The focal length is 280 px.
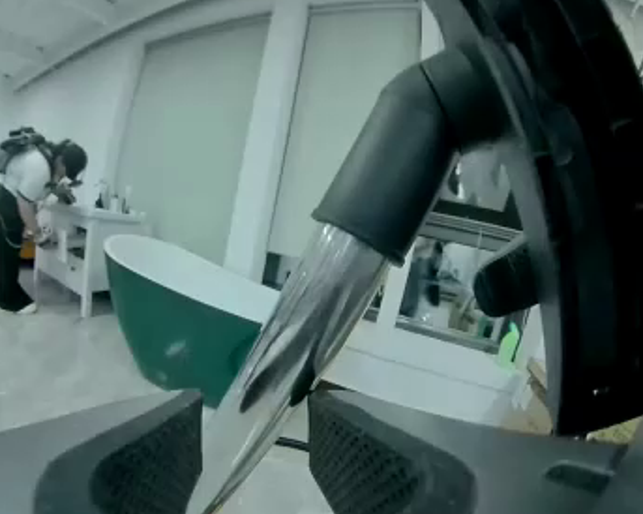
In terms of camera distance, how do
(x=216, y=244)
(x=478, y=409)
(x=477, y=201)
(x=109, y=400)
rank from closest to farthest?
(x=109, y=400)
(x=478, y=409)
(x=477, y=201)
(x=216, y=244)

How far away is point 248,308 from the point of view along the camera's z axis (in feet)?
5.095

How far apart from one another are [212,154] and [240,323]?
1459 millimetres

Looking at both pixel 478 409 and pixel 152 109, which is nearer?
pixel 478 409

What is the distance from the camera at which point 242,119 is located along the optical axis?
1.899 m

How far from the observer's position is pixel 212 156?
6.437 feet

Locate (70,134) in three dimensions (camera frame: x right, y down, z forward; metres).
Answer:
(-2.785, -1.440, 2.259)

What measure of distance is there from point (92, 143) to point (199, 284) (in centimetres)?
211.8

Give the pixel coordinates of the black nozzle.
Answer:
(533, 98)

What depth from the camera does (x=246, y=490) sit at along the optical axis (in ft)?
2.607

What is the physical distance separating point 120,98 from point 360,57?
222.9cm

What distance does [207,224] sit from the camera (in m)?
1.983

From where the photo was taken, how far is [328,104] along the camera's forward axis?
5.762 feet

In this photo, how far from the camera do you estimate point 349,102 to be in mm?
1725

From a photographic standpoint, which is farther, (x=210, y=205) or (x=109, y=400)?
(x=210, y=205)

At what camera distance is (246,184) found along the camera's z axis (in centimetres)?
173.0

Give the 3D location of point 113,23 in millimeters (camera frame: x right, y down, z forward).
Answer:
(-1968, -2424, 1852)

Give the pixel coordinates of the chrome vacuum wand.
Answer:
[300,312]

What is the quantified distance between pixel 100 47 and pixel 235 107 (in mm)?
2251
